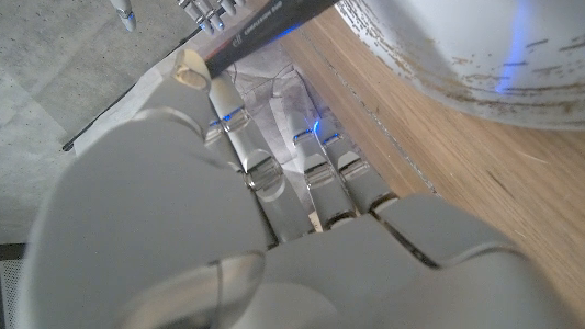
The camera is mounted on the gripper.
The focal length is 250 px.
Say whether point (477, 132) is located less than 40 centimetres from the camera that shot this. Yep.
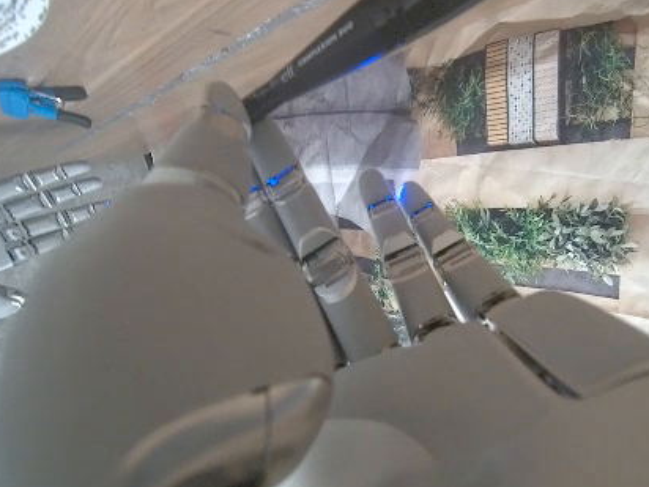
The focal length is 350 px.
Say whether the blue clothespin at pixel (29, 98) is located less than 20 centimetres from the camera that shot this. Nope.
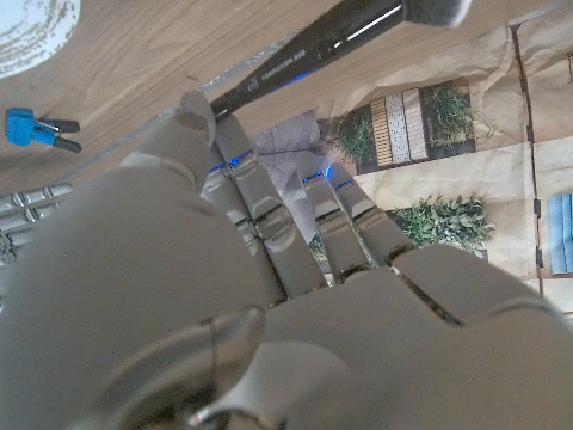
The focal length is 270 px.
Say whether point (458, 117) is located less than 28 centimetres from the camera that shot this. Nope.
